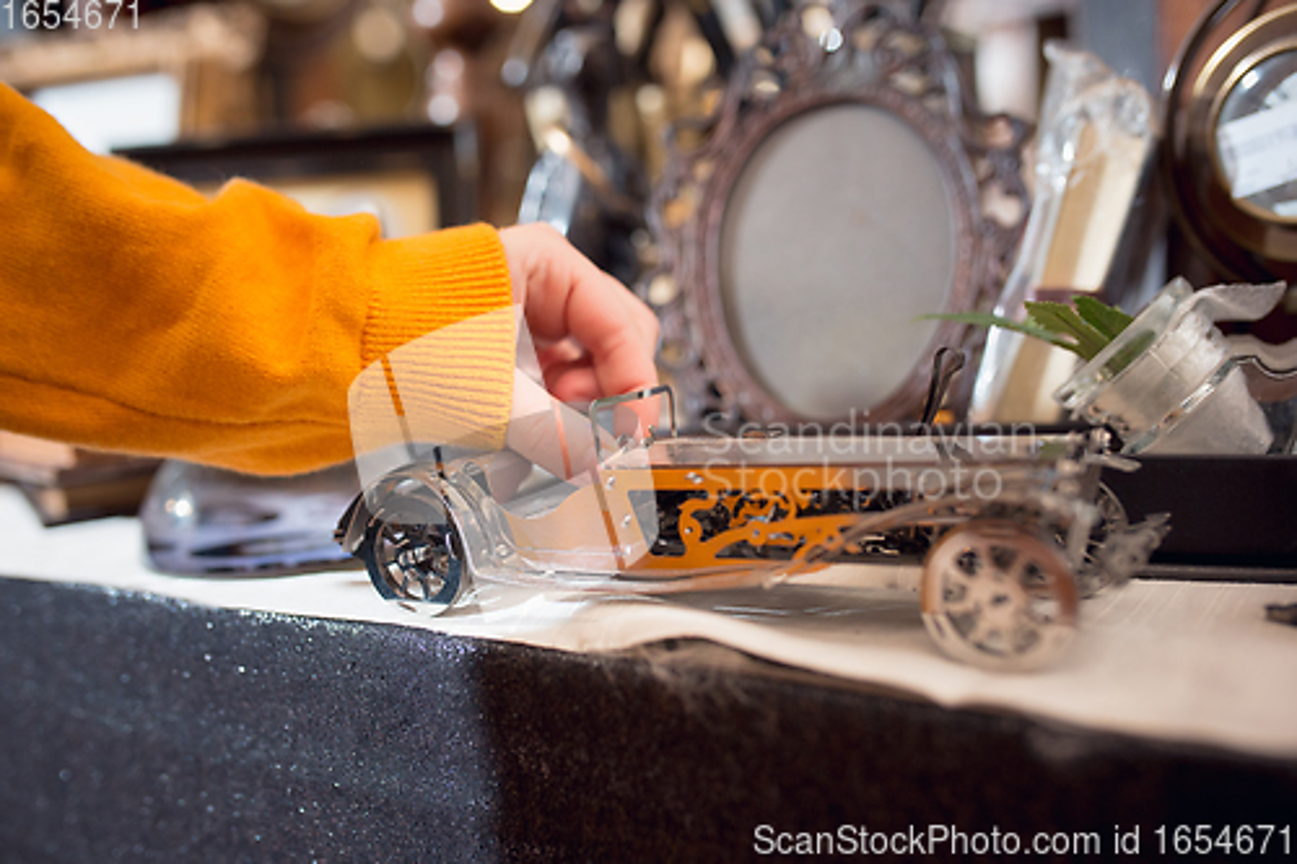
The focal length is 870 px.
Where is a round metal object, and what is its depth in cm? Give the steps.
Position in the image: (999, 595)
Edges: (929, 553), (1070, 642)
Size in pixels = sqrt((1070 - 929)**2 + (642 - 553)**2) = 167 px
Real size ~ 4.0 cm
Depth = focal length * real size / size in pixels = 870 * 4.0 / 167 = 20.8 cm
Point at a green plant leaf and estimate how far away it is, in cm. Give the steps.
Position in the image: (1007, 325)
Edges: (922, 315), (1080, 351)
Size in pixels = sqrt((1080 - 922)**2 + (351 - 315)**2) = 162 px
Real size ~ 5.7 cm
Depth = focal length * real size / size in pixels = 870 * 5.7 / 162 = 30.6 cm
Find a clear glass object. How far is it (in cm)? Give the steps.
Position in the image: (1176, 377)
Edges: (1077, 419), (1280, 294)
Size in pixels = sqrt((1280 - 1077)**2 + (419 - 294)**2) = 238 px
Real size ~ 7.4 cm
Depth = focal length * real size / size in pixels = 870 * 7.4 / 238 = 27.1 cm
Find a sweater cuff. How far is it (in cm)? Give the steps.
Position in the image: (437, 343)
Edges: (418, 442), (457, 229)
Size in pixels = sqrt((457 - 418)**2 + (442 - 229)**2) = 217 px
Real size ~ 7.4 cm
Depth = focal length * real size / size in pixels = 870 * 7.4 / 217 = 29.7 cm
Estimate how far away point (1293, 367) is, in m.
0.29
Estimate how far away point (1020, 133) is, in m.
0.40
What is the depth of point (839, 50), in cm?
44.0
